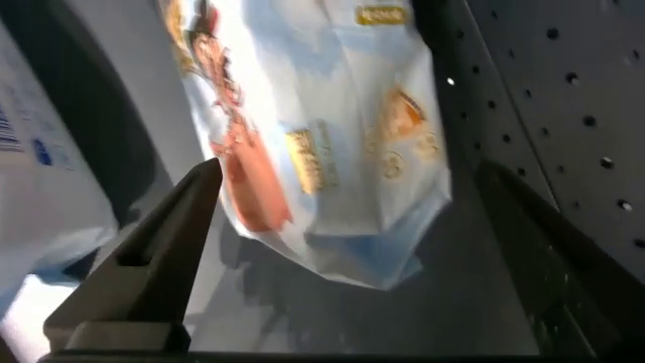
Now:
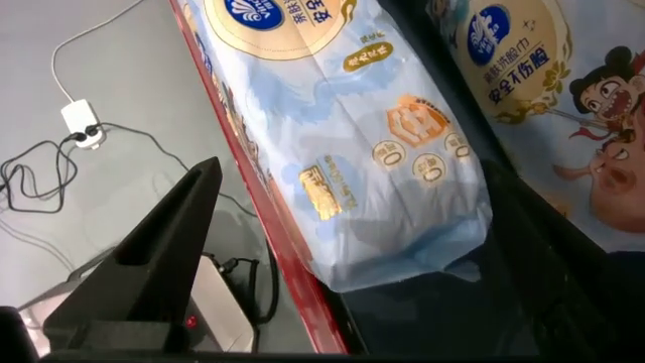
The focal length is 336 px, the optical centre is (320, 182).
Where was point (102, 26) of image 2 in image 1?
out of view
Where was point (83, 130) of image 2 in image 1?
out of view
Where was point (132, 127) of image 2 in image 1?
out of view
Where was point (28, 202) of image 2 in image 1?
out of view
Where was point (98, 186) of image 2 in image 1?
out of view
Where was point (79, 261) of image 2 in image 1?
out of view
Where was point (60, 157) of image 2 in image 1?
out of view
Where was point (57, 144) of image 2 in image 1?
out of view
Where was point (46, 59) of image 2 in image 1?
out of view
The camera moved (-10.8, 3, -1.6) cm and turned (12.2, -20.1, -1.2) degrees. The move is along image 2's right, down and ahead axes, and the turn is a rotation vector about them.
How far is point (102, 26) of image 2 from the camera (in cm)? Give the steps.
In image 1: out of view, so can't triangulate
Depth ~ 120.2 cm
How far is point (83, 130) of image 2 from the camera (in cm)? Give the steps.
In image 1: out of view, so can't triangulate
Depth ~ 112.1 cm
